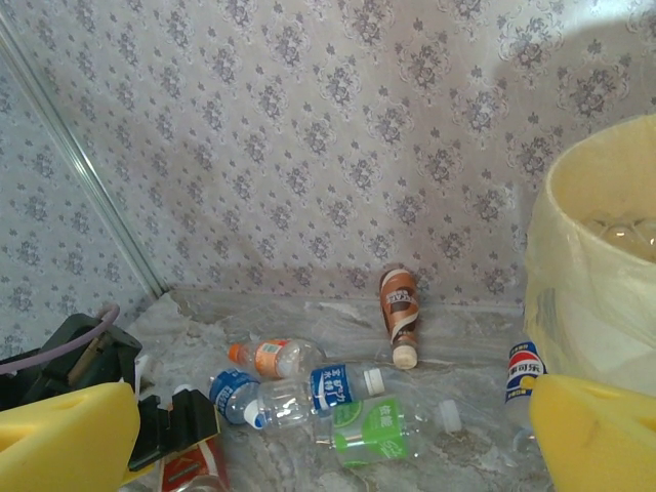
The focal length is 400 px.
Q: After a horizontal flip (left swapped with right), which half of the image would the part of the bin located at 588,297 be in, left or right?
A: left
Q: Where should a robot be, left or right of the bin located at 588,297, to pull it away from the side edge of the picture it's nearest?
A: left
